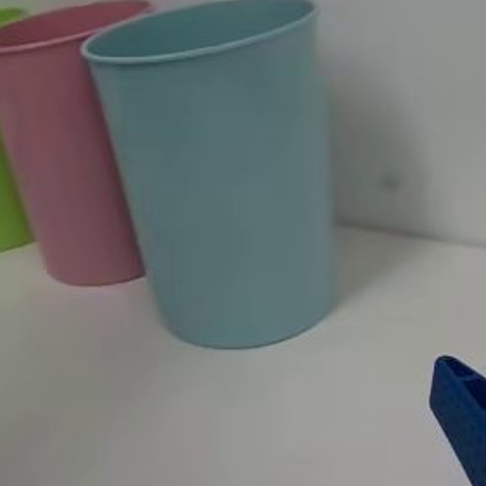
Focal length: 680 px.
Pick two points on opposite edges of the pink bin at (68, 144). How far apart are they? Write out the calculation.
True size: about 25.6 cm
Edges: (52, 275), (61, 8)
Size in pixels = sqrt((61 - 52)^2 + (275 - 8)^2) = 267 px
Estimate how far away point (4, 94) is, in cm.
53.6
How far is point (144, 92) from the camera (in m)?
0.415
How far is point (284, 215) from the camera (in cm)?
45.3
